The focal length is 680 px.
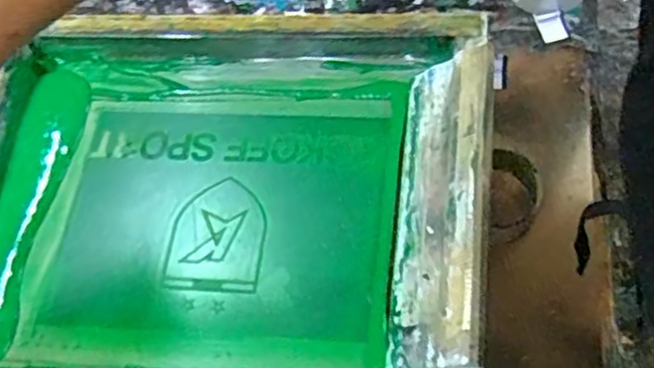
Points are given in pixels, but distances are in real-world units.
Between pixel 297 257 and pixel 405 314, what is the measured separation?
134 millimetres

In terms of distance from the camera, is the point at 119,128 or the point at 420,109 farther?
the point at 119,128

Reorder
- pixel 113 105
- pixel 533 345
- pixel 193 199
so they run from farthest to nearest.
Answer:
pixel 113 105, pixel 193 199, pixel 533 345

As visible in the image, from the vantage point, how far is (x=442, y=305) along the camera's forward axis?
51.2 cm

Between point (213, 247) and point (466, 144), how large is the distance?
254mm

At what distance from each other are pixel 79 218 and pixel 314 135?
244 mm

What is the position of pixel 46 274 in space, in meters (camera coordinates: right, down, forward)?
(-0.261, 0.084, 0.670)

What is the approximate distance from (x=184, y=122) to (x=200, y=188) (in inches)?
3.22

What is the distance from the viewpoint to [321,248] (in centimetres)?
63.2

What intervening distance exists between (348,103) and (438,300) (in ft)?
0.80

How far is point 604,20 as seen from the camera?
0.73 meters

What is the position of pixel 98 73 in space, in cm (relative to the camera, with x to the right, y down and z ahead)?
(-24.5, -12.0, 75.6)

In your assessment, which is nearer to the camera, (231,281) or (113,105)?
(231,281)

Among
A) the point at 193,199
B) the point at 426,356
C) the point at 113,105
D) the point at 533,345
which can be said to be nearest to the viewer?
the point at 426,356

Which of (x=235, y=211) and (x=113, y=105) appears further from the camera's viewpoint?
(x=113, y=105)

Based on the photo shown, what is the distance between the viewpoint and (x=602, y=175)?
67.1 centimetres

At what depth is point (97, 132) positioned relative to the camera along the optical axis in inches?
28.75

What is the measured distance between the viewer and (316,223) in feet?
2.11

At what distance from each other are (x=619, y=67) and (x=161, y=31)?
48.5 cm

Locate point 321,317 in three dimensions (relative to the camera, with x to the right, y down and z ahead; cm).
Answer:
(-0.4, 11.6, 60.0)

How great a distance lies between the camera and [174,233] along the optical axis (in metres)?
0.66

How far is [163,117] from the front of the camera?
721 mm

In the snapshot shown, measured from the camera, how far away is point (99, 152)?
2.369 feet
